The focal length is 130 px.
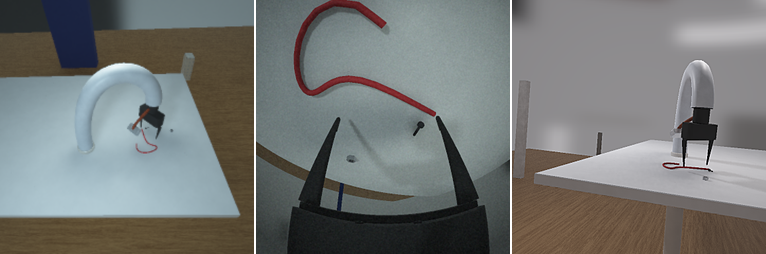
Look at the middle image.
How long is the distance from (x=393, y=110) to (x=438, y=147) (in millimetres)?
129

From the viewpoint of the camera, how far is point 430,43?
9.5 cm

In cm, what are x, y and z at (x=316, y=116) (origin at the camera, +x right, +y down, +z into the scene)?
(-9.1, -1.1, 16.3)

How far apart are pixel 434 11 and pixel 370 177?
35.9 cm

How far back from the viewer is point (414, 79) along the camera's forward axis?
123mm

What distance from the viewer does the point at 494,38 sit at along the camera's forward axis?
0.261 ft

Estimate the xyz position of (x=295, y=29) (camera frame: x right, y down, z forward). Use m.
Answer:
(-0.084, -0.086, 0.078)

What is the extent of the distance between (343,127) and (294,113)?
0.253 feet

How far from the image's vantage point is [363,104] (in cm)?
14.8

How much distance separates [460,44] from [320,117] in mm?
190

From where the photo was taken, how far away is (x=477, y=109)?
0.519 feet

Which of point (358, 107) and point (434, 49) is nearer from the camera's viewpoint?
point (434, 49)

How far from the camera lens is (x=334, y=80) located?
117mm

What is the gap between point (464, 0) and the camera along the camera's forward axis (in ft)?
0.189

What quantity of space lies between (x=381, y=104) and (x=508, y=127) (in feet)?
0.987

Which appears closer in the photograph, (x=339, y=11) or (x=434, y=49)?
(x=339, y=11)

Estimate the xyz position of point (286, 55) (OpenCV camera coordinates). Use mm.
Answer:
(-103, -70, 96)

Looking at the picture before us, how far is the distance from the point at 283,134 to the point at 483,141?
41.5 centimetres

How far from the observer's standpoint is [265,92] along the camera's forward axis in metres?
0.130

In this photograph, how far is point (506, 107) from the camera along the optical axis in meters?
0.158
